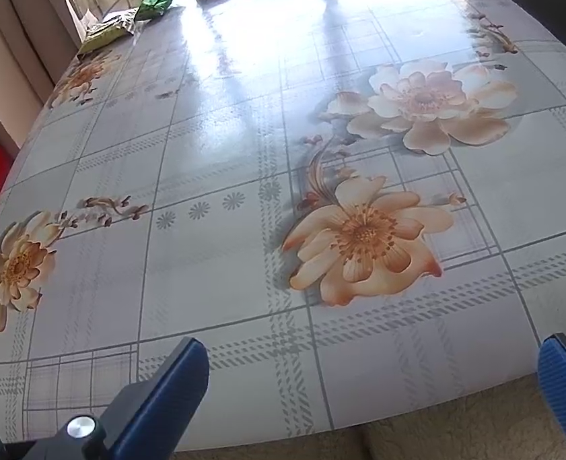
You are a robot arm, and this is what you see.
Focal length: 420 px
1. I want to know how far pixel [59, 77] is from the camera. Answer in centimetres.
about 123.9 cm
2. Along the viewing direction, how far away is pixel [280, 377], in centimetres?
about 18.5 cm
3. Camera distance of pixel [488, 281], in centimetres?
about 17.9 cm
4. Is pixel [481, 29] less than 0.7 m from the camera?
yep
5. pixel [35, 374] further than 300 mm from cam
nope
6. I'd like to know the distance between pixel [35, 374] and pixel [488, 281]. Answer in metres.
about 0.279 m
